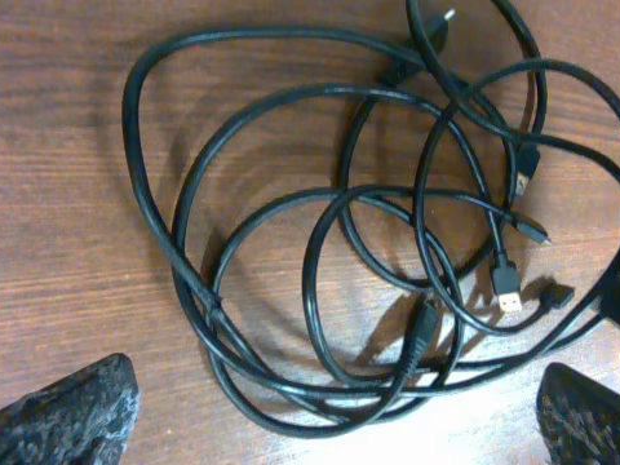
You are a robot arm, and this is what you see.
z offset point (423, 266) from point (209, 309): 5 centimeters.
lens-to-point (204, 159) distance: 18 centimeters.
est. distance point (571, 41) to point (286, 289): 26 centimeters.
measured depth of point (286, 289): 20 centimeters.
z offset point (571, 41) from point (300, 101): 7 centimeters.
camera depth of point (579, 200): 28 centimeters.
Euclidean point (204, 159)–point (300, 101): 5 centimeters.
